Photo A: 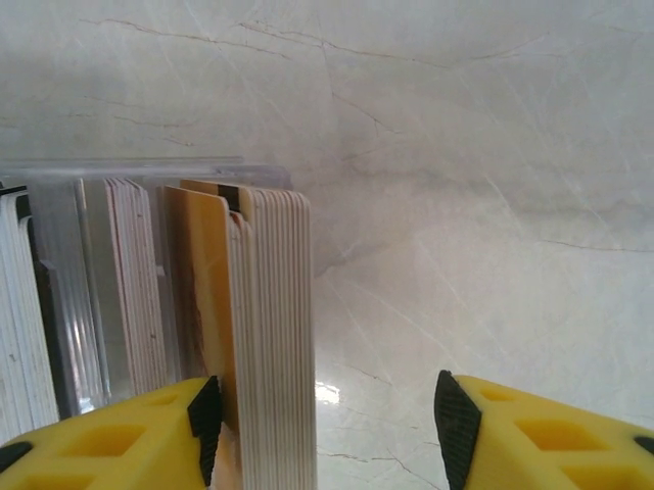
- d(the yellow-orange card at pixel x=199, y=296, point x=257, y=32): 9.8 centimeters
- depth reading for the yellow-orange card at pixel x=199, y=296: 9.1 centimeters
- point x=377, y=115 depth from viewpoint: 14.3 centimeters
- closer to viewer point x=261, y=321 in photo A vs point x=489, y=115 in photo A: point x=261, y=321 in photo A
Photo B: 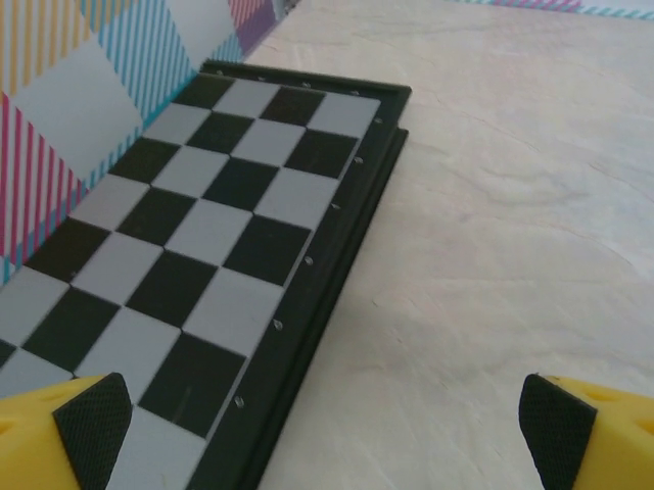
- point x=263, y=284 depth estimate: 21.4 centimeters
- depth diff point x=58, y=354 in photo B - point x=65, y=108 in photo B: -11.5 centimeters
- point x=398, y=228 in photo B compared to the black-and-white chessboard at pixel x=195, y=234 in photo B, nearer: the black-and-white chessboard at pixel x=195, y=234 in photo B
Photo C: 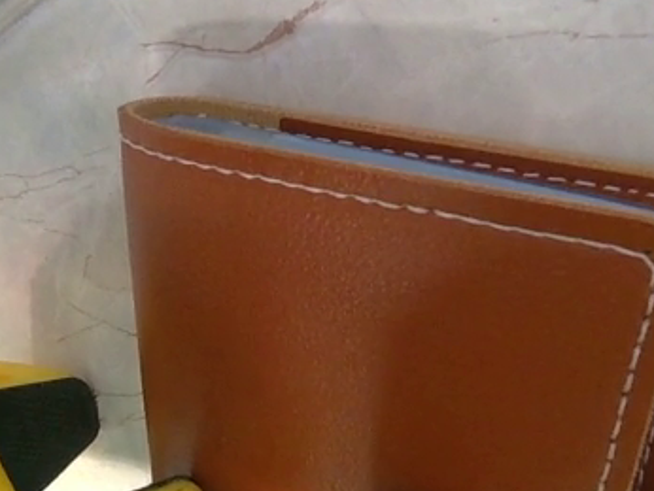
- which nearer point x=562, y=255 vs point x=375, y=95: point x=562, y=255
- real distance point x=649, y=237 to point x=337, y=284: 3.4 centimeters
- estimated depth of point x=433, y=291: 8.1 centimeters
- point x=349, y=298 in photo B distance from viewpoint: 24.8 centimeters
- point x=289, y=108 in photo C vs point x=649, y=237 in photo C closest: point x=649, y=237 in photo C
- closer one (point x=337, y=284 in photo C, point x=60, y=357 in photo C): point x=337, y=284 in photo C
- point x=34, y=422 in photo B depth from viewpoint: 6.7 centimeters
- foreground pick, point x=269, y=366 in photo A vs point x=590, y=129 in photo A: point x=269, y=366 in photo A
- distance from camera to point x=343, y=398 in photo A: 16.8 centimeters
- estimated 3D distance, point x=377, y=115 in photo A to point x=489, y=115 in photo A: 4.0 centimeters
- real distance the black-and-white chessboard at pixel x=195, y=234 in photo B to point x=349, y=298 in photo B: 10.0 centimeters
